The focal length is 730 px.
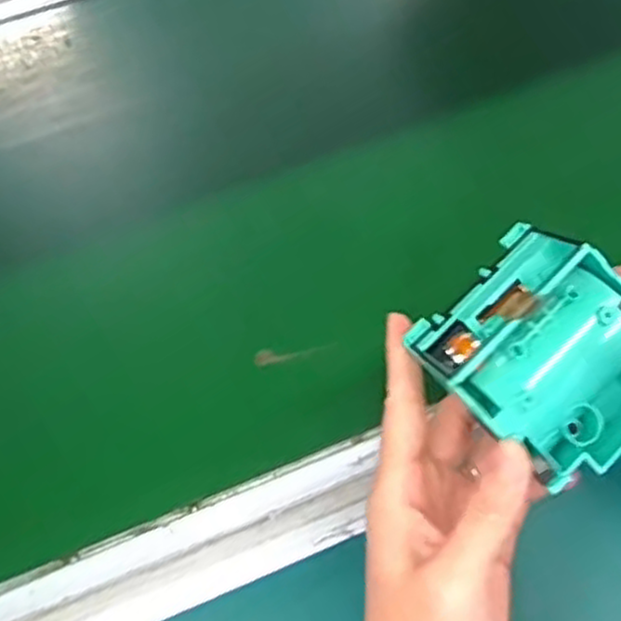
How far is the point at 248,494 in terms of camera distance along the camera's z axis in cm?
36.2

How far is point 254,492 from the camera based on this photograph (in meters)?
0.362

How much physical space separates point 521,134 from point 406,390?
0.627m

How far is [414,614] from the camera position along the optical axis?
10.16 inches

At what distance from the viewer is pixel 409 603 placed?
0.850 ft

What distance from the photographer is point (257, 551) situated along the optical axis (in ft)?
1.133

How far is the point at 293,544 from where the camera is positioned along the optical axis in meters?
0.347

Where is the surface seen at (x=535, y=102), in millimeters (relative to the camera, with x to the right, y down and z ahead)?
(264, -242, 804)

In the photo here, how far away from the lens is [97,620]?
0.347 m

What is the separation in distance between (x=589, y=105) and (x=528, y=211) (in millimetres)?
146

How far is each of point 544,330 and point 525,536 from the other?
144mm

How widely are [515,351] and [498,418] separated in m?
0.024

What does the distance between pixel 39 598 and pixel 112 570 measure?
0.108 ft

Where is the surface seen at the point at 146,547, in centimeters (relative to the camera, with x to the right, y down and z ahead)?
(-7.1, 10.3, 35.9)

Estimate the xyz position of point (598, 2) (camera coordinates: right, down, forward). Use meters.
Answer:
(0.307, -0.327, 0.709)

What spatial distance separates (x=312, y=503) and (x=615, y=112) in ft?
1.987

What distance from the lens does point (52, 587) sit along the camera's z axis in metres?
0.364

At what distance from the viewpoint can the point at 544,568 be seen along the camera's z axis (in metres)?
0.361
